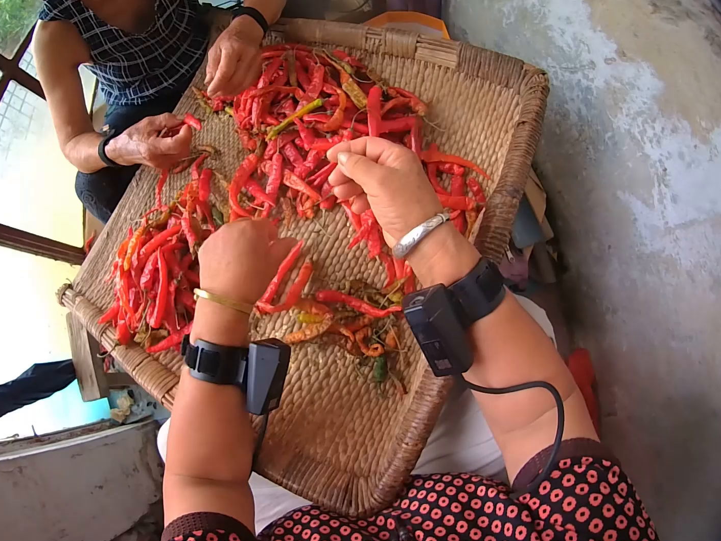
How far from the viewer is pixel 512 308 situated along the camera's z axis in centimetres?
22.7

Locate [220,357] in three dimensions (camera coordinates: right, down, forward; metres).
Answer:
(-0.121, 0.076, 0.249)

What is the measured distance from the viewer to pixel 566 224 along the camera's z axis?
22.79 inches

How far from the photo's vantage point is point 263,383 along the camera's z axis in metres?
0.25

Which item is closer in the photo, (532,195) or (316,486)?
(316,486)

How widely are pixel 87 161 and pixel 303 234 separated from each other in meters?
0.41

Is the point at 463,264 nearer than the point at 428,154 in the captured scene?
Yes

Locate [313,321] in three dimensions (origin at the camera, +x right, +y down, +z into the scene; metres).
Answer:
(-0.058, 0.063, 0.385)

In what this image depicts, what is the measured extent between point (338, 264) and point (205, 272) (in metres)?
0.17

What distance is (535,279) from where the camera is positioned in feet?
2.25

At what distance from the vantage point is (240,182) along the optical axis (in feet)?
1.32

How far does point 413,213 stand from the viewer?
0.735 feet

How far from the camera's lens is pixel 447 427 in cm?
34.3

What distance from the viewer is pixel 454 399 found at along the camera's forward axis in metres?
0.34

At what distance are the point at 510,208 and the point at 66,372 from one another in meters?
1.09

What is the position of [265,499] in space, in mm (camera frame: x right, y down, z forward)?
(-130, 343, 363)

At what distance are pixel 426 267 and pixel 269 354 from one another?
0.15 metres

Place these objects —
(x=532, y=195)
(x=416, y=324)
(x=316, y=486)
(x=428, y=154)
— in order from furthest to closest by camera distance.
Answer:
(x=532, y=195), (x=428, y=154), (x=316, y=486), (x=416, y=324)

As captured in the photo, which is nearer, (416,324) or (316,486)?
(416,324)

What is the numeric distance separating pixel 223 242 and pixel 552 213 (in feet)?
2.21

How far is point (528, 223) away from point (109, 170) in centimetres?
81.0

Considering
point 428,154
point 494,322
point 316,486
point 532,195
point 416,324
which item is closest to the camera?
point 416,324

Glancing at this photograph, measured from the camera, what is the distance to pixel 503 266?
0.57 metres
